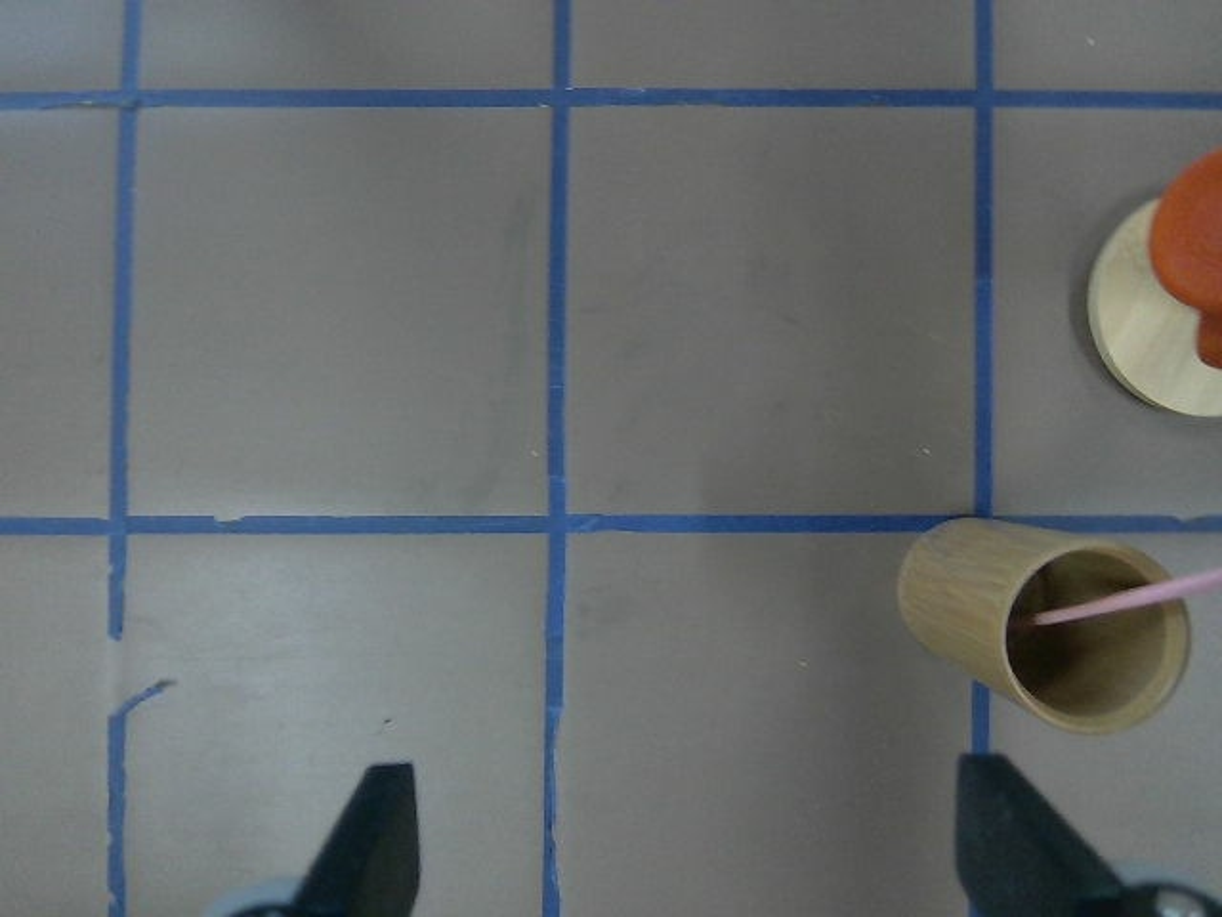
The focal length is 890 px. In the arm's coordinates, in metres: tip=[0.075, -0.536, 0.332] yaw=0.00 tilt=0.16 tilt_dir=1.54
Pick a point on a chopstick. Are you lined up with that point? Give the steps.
Chopstick: pixel (1131, 597)
Where the gripper would land: (638, 594)
Gap right in the picture: about 0.210 m
Gap up in the picture: about 0.004 m
Picture right, in the arm's axes = (cos(yaw), sin(yaw)) = (cos(0.00), sin(0.00)) = (1.000, 0.000)
Picture up, in the arm's axes = (-sin(yaw), cos(yaw)) = (0.000, 1.000)
Move = gap right * picture right + gap up * picture up = 0.210 * (1.000, 0.000) + 0.004 * (0.000, 1.000) = (0.210, 0.004) m
New position = tip + move = (0.075, -0.536) + (0.210, 0.004) = (0.285, -0.532) m
Distance to move = sqrt(0.210^2 + 0.004^2) = 0.210 m
Lined up (within 0.02 m)? 0.210 >= 0.02, so no
